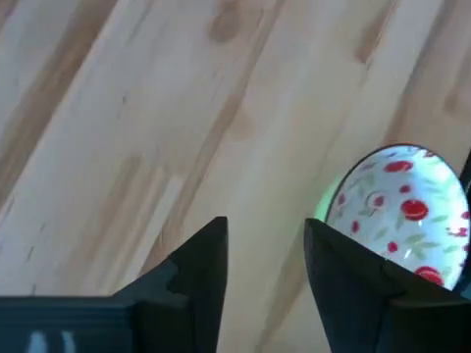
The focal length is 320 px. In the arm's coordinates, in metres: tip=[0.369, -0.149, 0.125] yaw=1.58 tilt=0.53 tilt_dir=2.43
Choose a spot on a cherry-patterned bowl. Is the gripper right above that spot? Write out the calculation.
Cherry-patterned bowl: pixel (395, 207)
Going straight down, the gripper lands at: (196, 214)
Offset right in the image ~ 0.149 m
Offset up in the image ~ 0.004 m
Image right, in the arm's axes = (cos(yaw), sin(yaw)) = (cos(1.58), sin(1.58)) = (-0.009, 1.000)
Image up, in the arm's axes = (-sin(yaw), cos(yaw)) = (-1.000, -0.009)
Move = offset right * image right + offset up * image up = 0.149 * (-0.009, 1.000) + 0.004 * (-1.000, -0.009) = (-0.005, 0.149) m
Target = tip + move = (0.369, -0.149) + (-0.005, 0.149) = (0.364, 0.000) m
Distance to move = sqrt((-0.005)**2 + 0.149**2) = 0.149 m
Lined up (within 0.02 m)? 0.149 >= 0.02, so no
